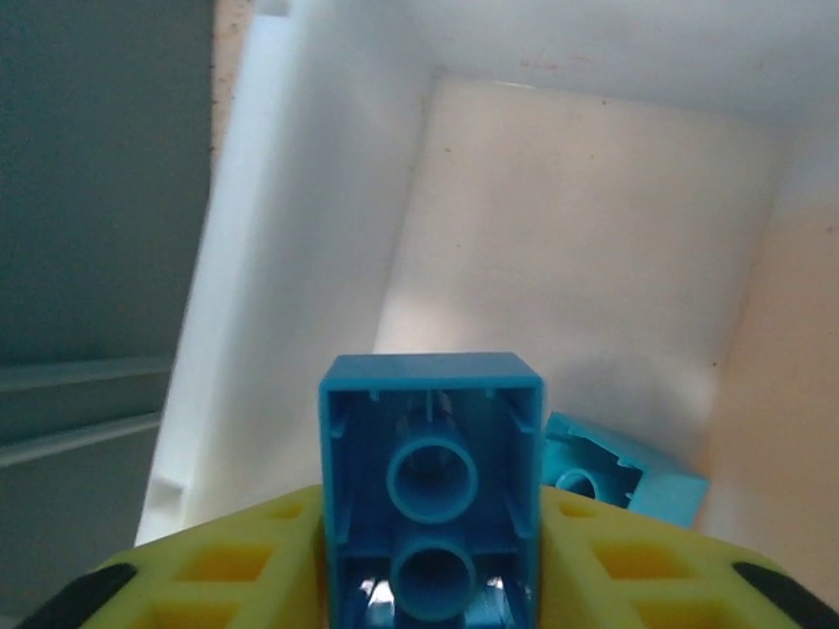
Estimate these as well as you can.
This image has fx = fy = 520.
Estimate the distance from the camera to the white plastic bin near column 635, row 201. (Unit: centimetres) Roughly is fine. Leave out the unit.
14
